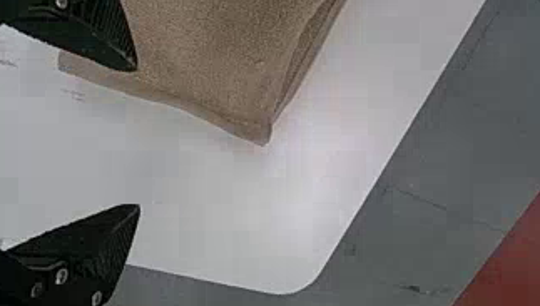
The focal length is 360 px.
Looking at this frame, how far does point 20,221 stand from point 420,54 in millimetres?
355

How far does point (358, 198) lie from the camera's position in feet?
1.171

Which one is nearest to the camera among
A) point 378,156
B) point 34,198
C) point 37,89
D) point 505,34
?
point 37,89

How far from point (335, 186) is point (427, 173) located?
1.228 meters

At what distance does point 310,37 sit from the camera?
0.273 meters

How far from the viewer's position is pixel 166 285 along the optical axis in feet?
4.337

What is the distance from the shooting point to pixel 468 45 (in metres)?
1.248

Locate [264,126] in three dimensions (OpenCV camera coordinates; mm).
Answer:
(-4, -22, 289)

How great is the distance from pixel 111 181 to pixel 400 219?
1407mm

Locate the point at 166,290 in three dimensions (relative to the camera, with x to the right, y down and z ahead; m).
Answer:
(-0.373, 0.493, 1.328)

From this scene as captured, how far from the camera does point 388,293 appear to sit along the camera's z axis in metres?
1.683

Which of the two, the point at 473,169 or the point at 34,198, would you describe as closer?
the point at 34,198

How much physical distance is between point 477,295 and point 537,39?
4.169 ft

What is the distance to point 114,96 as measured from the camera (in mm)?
264

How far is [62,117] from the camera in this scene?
0.858 feet

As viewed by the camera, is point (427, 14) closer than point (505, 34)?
Yes

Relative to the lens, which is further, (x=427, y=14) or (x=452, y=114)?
(x=452, y=114)

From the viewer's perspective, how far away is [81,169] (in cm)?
28.0

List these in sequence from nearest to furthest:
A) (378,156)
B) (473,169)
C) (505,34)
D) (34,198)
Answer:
1. (34,198)
2. (378,156)
3. (505,34)
4. (473,169)

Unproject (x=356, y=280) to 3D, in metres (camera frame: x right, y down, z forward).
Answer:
(0.375, 0.548, 1.590)

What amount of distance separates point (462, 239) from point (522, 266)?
1.610ft

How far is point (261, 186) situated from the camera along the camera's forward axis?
0.326m

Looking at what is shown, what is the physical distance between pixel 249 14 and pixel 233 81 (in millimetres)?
50
